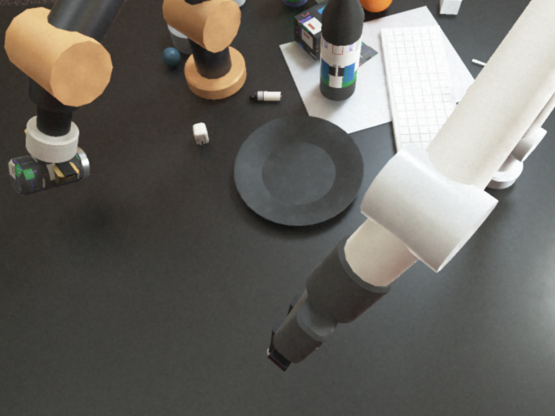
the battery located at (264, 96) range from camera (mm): 1024
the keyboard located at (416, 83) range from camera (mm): 1011
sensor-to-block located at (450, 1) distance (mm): 1096
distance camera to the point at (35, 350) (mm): 816
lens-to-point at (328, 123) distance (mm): 971
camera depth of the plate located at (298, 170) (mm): 945
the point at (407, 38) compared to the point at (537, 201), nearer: point at (537, 201)
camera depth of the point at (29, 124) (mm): 780
